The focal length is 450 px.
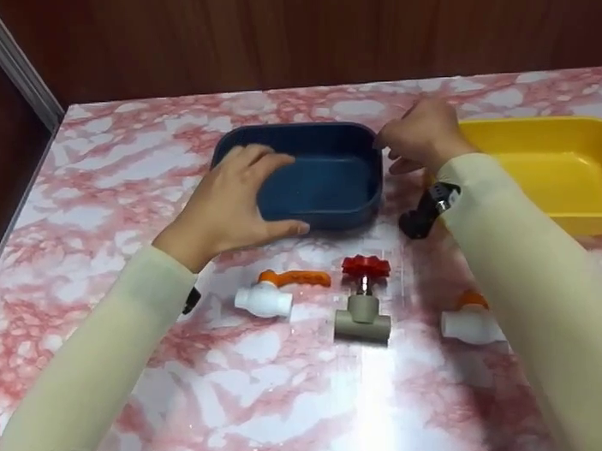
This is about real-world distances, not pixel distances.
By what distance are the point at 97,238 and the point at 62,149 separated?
235mm

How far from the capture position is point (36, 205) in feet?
2.402

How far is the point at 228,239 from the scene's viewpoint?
465mm

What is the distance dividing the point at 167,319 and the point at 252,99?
1.673 feet

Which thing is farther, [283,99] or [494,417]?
[283,99]

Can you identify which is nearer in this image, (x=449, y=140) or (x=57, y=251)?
(x=449, y=140)

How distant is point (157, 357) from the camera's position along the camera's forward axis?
0.569m

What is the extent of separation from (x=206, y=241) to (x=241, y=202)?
0.056 metres

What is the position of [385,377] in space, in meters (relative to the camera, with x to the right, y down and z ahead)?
(0.097, 0.177, 0.538)

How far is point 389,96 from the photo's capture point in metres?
0.793

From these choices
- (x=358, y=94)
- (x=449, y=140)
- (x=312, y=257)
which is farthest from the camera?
(x=358, y=94)

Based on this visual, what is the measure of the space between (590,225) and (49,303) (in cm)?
74.0

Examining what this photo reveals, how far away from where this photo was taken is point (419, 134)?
509 millimetres

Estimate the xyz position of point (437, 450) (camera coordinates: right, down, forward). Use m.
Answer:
(0.142, 0.237, 0.491)

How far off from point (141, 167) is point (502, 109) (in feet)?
1.953

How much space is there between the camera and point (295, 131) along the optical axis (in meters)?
0.699

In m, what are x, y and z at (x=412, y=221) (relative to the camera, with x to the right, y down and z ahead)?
(0.116, -0.004, 0.490)

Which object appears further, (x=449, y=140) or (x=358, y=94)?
(x=358, y=94)

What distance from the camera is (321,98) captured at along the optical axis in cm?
80.8

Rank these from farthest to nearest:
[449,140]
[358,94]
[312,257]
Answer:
[358,94]
[312,257]
[449,140]

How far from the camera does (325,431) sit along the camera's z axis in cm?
50.8

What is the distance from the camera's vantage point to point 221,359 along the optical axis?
0.561 meters

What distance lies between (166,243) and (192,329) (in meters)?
0.186
